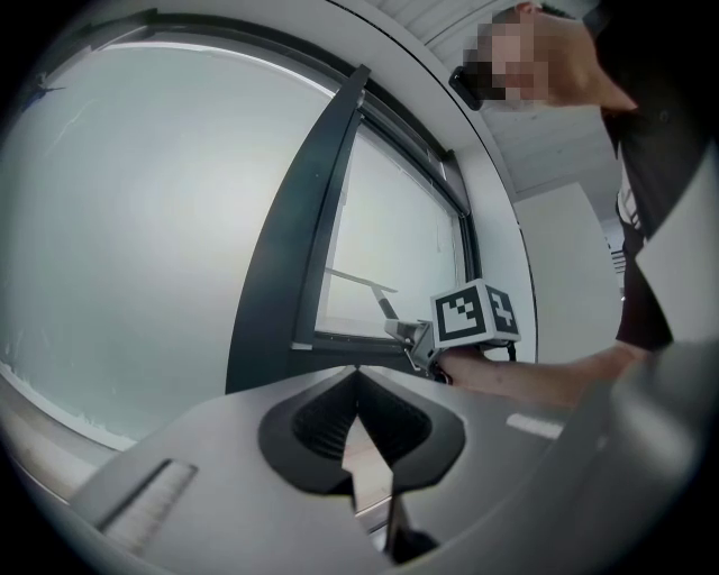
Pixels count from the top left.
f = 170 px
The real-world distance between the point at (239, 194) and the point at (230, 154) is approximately 12 centimeters.
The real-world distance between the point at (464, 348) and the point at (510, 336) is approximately 5 centimeters.
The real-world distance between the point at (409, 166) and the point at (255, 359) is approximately 87 centimeters.
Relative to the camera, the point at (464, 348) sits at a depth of 18 centimeters.
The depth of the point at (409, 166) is 65 centimeters.
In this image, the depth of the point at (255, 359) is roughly 19 centimeters.
